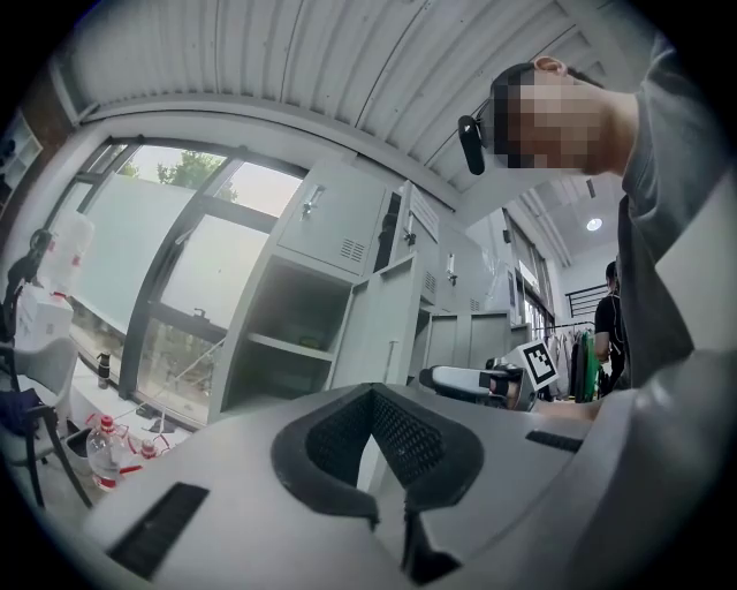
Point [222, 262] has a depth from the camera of 0.97 metres.
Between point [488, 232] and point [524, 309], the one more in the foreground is point [488, 232].
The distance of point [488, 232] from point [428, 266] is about 1.96 metres.
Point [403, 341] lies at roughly 0.24 metres from the camera.
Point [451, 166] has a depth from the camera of 1.33 metres.
